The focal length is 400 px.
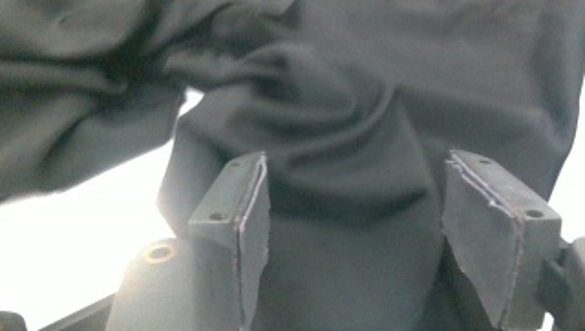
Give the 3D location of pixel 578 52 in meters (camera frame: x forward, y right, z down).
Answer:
(0.191, 0.147, -0.058)

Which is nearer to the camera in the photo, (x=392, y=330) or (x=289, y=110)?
(x=392, y=330)

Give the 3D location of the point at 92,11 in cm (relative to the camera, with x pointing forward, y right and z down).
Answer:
(21.2, -10.4, -8.0)

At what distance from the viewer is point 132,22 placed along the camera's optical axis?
0.696ft

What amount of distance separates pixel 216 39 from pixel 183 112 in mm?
60

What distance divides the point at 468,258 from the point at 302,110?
112 millimetres

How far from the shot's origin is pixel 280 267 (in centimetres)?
13.1

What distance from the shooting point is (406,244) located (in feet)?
0.425

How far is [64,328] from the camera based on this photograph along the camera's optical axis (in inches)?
2.45

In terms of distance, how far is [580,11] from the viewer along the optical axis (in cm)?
20.8

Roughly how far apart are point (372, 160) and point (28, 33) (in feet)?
0.541

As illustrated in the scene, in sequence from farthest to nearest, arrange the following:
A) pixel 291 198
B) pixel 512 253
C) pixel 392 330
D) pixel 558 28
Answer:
pixel 558 28, pixel 291 198, pixel 392 330, pixel 512 253

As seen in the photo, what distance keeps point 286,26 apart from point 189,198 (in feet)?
0.387

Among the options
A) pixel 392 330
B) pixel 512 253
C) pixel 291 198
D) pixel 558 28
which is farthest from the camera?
pixel 558 28

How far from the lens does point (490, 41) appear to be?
8.03 inches

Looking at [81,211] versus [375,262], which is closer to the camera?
[375,262]

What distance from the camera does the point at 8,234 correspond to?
0.177 m

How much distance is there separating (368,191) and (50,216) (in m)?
0.137

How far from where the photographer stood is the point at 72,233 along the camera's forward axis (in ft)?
0.569

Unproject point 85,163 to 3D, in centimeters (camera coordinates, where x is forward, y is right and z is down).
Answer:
(18.6, -9.3, -0.1)

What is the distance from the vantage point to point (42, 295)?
0.524 ft

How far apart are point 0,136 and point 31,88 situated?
0.078 feet

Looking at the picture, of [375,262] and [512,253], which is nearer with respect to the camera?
[512,253]
